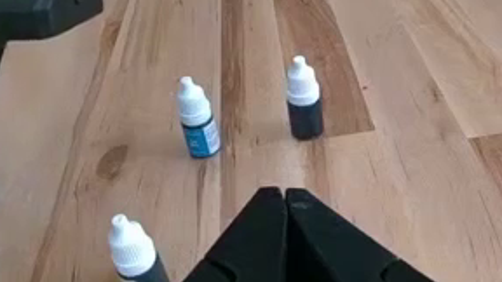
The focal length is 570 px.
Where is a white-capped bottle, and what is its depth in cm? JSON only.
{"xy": [196, 112], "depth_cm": 31.1}
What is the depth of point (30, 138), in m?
0.379
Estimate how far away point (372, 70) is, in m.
0.366
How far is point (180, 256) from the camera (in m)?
0.272
